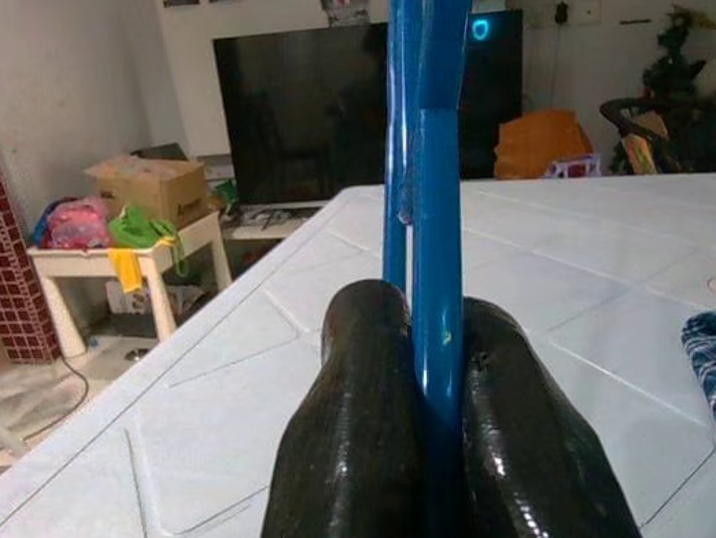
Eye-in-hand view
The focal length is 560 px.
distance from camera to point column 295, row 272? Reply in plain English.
Looking through the camera, point column 295, row 272 is about 0.481 metres away.
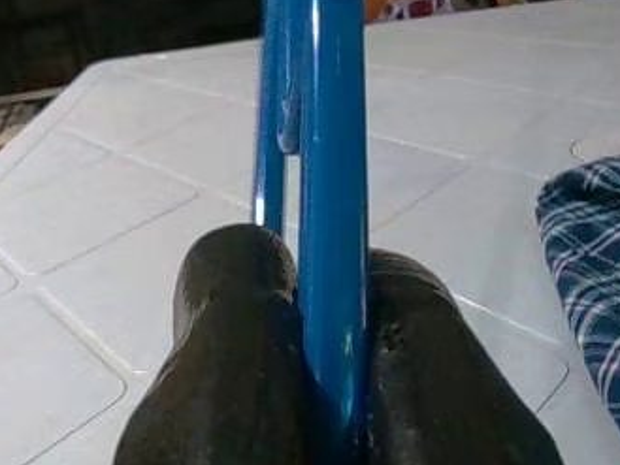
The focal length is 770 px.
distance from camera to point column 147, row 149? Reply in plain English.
Looking through the camera, point column 147, row 149 is about 0.486 metres away.
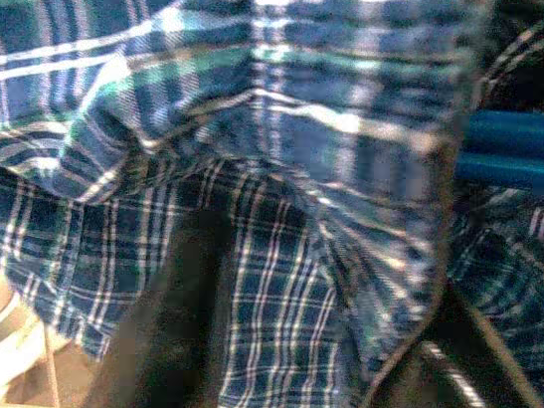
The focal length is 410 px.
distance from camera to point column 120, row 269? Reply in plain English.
Looking through the camera, point column 120, row 269 is about 0.111 metres away.
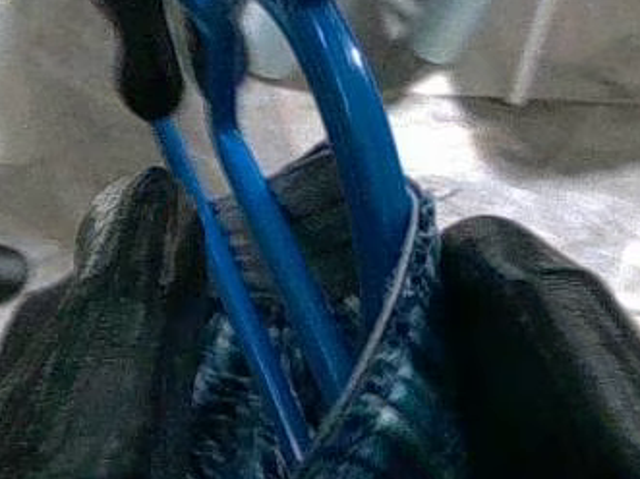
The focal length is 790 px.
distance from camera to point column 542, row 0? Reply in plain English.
Looking through the camera, point column 542, row 0 is about 1.021 metres away.
